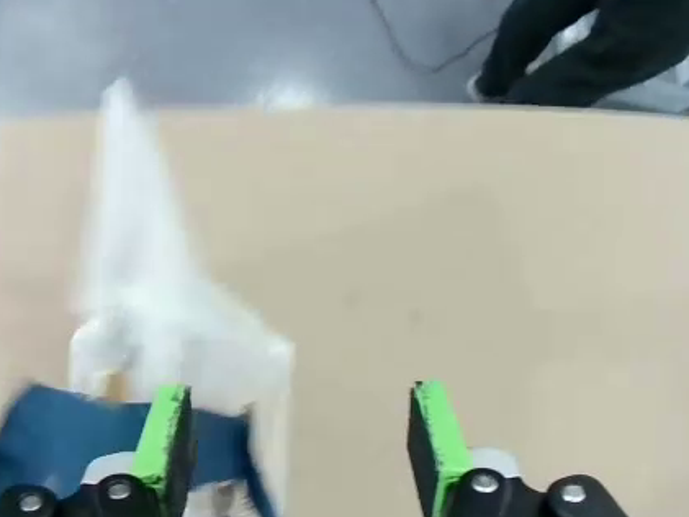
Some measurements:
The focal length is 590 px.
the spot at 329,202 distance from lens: 50.5 centimetres
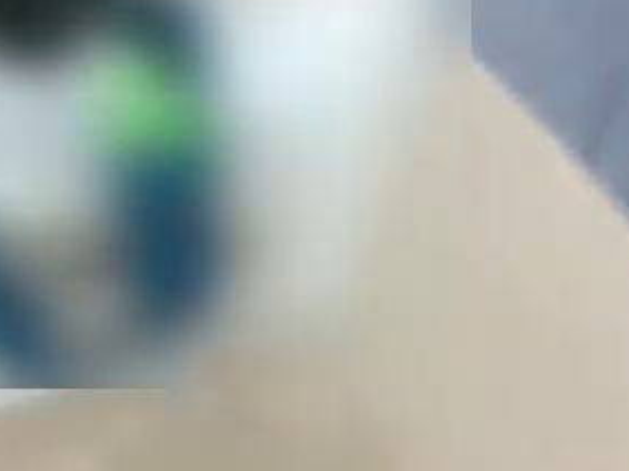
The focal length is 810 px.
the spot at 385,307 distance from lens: 50.9 centimetres
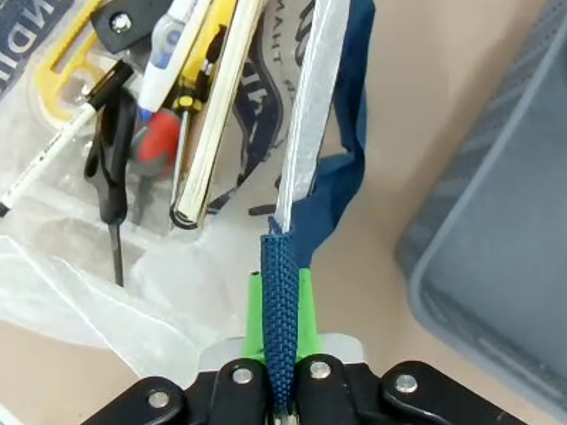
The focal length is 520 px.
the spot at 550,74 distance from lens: 34.1 centimetres
